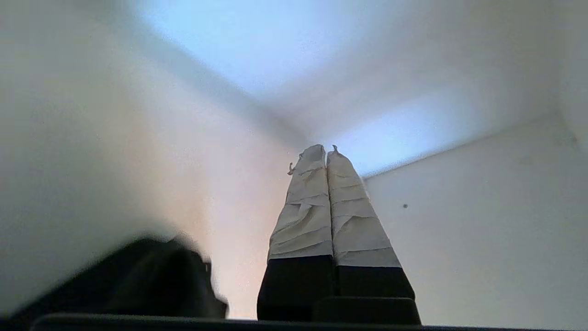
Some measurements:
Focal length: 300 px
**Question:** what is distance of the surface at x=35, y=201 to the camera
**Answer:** 25 cm

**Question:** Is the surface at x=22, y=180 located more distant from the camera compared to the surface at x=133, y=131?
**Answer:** Nope

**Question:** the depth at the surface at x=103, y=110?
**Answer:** 32 cm

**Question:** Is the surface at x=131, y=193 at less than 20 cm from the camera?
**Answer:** Nope

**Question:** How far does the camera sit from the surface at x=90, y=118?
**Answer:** 31 cm

